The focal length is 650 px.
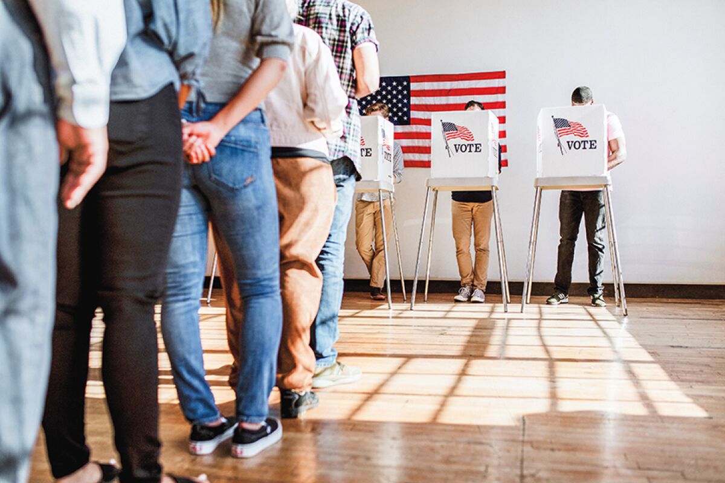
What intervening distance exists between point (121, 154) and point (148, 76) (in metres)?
0.12

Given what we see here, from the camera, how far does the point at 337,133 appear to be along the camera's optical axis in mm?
1632

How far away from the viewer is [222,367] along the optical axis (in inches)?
89.6

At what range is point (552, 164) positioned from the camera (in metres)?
3.66

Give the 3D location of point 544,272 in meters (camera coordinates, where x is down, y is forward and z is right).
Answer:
(0.25, 5.22, 1.45)

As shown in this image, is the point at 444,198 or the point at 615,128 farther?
the point at 444,198

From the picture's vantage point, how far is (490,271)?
527 centimetres

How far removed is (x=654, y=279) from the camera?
506 cm

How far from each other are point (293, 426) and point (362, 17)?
4.09 feet

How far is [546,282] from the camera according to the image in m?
5.17

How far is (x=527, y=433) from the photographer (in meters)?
1.47

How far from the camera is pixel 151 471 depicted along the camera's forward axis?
38.8 inches

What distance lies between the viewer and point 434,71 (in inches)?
214

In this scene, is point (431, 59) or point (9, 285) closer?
point (9, 285)

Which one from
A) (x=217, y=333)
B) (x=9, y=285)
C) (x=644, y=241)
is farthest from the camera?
(x=644, y=241)

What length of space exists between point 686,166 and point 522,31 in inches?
65.2

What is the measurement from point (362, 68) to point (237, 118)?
88 cm

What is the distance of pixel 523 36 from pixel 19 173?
5.13 meters

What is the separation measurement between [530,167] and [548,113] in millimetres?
1606

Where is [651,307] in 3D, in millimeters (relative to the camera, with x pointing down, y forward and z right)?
(422, 4211, 1859)

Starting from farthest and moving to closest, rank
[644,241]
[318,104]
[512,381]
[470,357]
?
[644,241], [470,357], [512,381], [318,104]

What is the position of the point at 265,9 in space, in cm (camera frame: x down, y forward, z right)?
(-44, 124, -18)

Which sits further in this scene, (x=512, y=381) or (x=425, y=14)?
(x=425, y=14)
